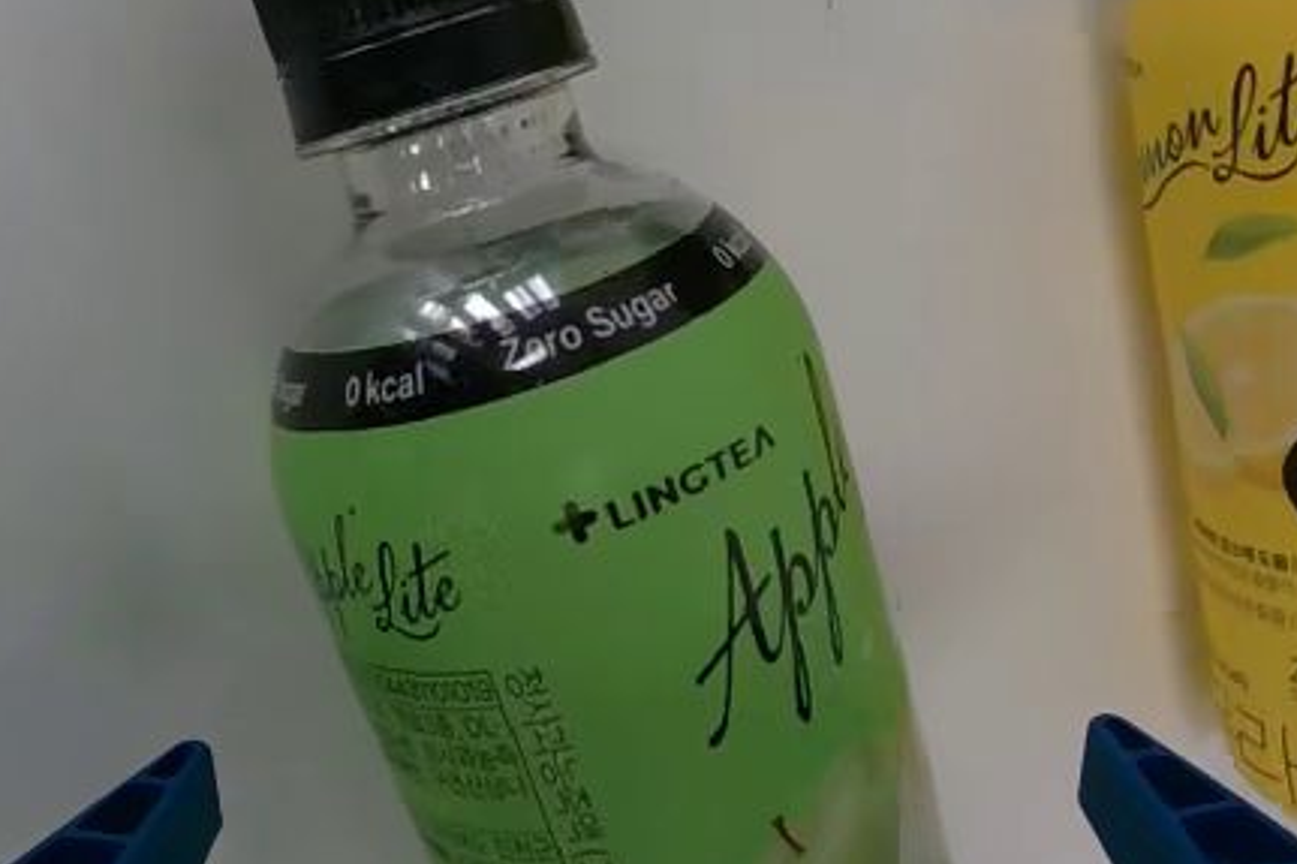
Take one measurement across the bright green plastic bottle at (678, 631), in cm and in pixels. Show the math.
True size ≈ 5.7 cm
Opposite edges: (367, 715), (876, 579)
Size in pixels = √((876 − 367)² + (715 − 579)²) = 527 px
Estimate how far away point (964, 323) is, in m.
0.21
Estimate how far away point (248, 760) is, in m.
0.16
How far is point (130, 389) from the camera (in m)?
0.14
